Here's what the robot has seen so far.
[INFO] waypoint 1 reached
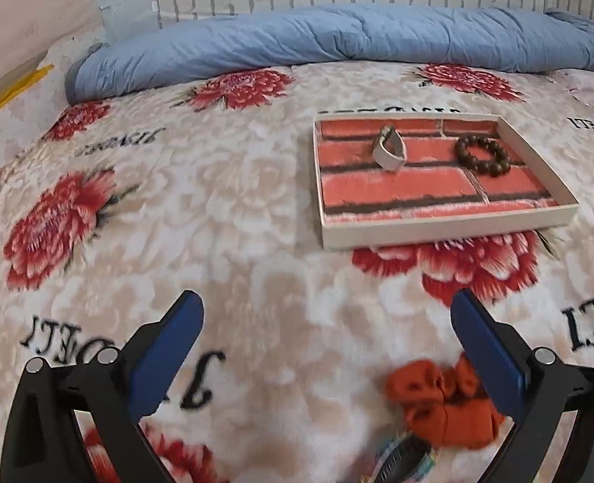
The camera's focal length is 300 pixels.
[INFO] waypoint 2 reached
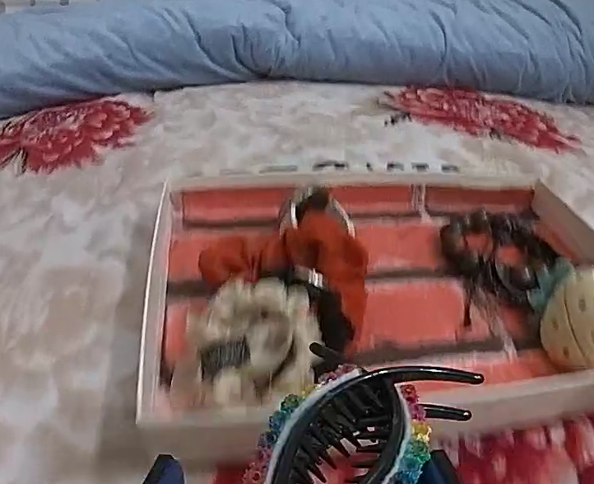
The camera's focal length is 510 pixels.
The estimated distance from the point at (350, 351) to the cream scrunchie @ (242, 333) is 2.8 inches.
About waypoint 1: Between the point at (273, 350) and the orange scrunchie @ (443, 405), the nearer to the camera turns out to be the orange scrunchie @ (443, 405).
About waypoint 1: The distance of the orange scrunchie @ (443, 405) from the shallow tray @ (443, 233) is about 6.9 inches.
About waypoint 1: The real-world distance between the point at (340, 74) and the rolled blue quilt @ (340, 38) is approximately 5.6 inches.
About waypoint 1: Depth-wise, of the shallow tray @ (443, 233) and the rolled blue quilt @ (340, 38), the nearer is the shallow tray.
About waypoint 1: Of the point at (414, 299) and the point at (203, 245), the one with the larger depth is the point at (203, 245).
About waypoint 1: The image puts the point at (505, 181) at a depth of 13.2 inches.
